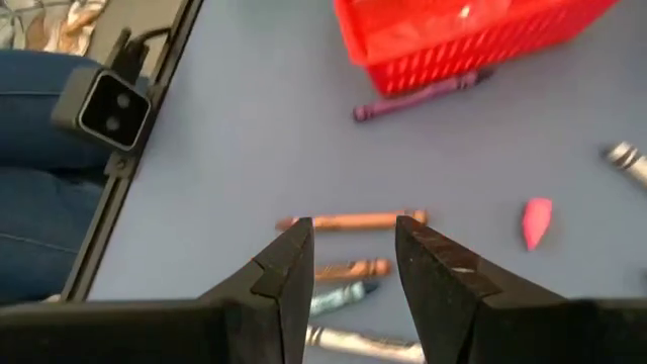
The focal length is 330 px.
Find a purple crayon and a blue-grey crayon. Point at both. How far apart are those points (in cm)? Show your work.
Purple crayon: pixel (459, 82), depth ≈ 20.5 cm
Blue-grey crayon: pixel (327, 302), depth ≈ 18.8 cm
Difference in the image plane ≈ 15.5 cm
Depth difference = 20.5 − 18.8 = 1.7 cm
Distance = √(difference in the image plane² + depth difference²) = √(15.5² + 1.7²) = 15.6 cm
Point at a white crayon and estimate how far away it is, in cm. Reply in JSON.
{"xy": [319, 339], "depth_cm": 18.0}
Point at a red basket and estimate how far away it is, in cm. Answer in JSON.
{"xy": [414, 51], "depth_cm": 16.4}
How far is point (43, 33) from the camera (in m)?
1.474
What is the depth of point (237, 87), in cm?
25.1
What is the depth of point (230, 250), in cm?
21.2
